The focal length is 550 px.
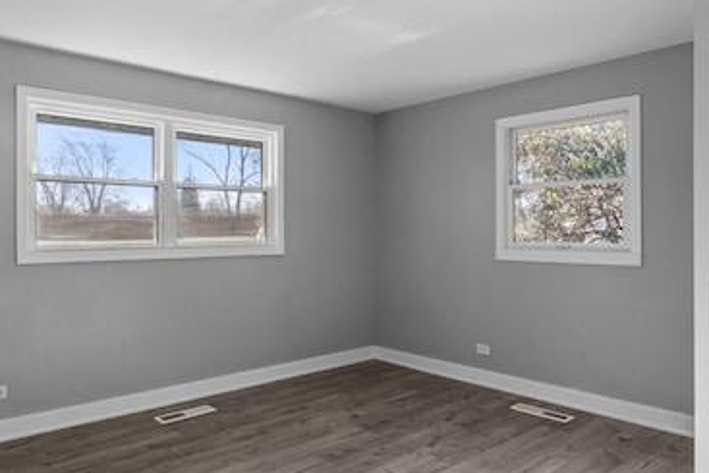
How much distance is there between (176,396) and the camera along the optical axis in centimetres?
424

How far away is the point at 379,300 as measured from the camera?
5.83m

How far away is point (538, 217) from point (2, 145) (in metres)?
3.99

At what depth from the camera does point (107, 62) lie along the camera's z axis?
155 inches

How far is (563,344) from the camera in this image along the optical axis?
4.40 metres

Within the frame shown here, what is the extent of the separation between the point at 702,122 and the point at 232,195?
138 inches

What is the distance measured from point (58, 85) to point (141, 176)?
33.4 inches

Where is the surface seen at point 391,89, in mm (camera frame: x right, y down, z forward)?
(306, -1285, 4903)

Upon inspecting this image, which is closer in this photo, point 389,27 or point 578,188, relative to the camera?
point 389,27

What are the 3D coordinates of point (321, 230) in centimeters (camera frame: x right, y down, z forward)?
(-33, -5, 535)

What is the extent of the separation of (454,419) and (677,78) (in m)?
2.77

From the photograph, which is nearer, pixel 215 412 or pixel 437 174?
pixel 215 412

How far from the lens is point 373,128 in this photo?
5829mm

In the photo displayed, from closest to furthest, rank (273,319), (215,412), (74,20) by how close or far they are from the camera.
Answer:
1. (74,20)
2. (215,412)
3. (273,319)

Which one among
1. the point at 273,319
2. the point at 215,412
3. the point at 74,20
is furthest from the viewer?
the point at 273,319

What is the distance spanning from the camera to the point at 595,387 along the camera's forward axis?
4.21 m

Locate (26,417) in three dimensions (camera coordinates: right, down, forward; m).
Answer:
(-2.18, 1.20, 3.51)

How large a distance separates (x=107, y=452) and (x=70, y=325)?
96cm

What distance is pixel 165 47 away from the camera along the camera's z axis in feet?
12.0

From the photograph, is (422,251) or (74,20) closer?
(74,20)

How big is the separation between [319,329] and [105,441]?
2.29 metres

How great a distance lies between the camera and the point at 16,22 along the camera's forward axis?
317cm

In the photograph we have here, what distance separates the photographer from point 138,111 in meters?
4.09
